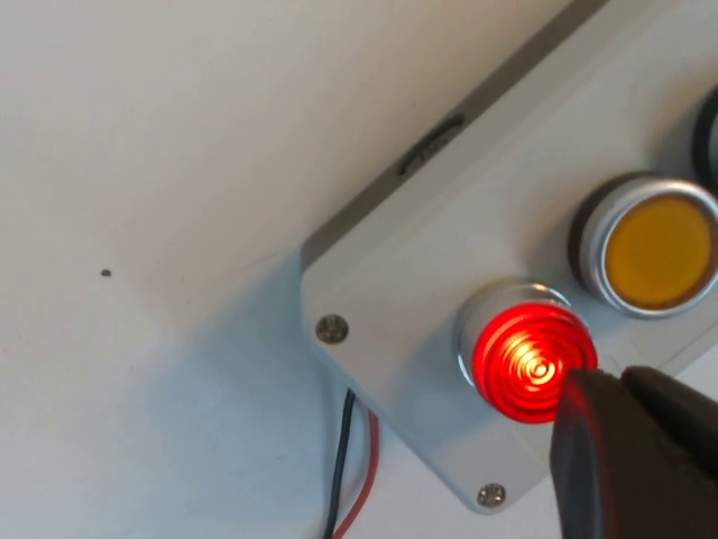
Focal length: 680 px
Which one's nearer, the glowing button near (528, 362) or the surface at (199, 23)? glowing button near (528, 362)
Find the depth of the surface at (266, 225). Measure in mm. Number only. 206
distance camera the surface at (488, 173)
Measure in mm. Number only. 137
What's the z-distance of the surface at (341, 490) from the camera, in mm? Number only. 233
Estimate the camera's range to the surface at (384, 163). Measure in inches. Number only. 8.0
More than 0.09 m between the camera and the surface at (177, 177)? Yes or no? Yes
